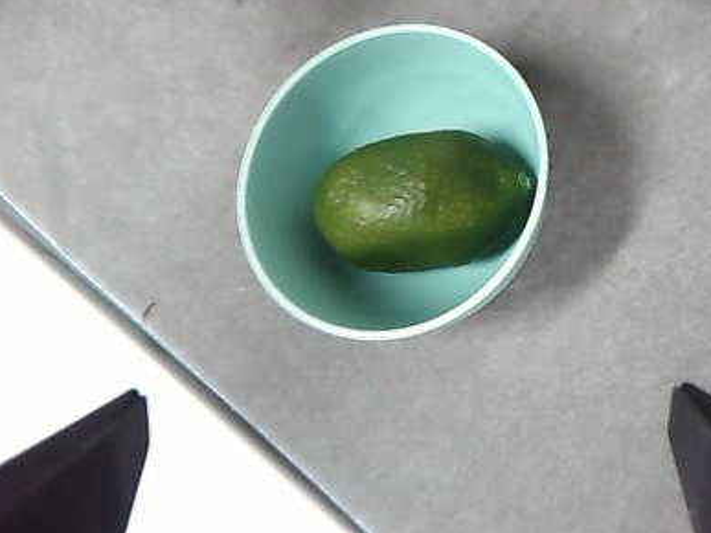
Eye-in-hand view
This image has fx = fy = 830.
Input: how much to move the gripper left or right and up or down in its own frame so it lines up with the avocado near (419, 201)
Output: Right 3 mm, down 30 mm.
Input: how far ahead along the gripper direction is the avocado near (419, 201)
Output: 173 mm.
